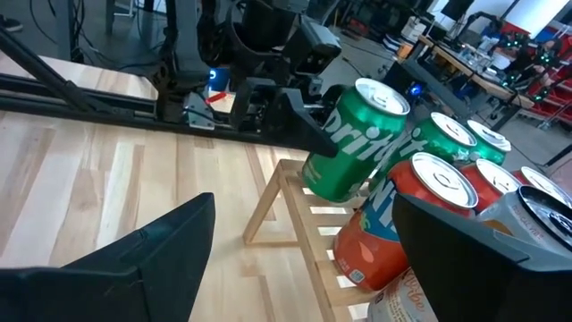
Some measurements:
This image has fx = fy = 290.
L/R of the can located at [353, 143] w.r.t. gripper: Right
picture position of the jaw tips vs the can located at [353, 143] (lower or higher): Lower
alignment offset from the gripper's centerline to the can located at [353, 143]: 5.2 cm right and 2.4 cm down
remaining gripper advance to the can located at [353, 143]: 15.3 cm
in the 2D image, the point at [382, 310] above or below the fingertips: Below
